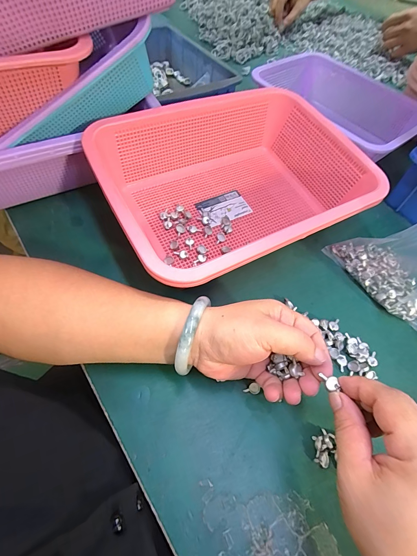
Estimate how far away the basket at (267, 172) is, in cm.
34.9
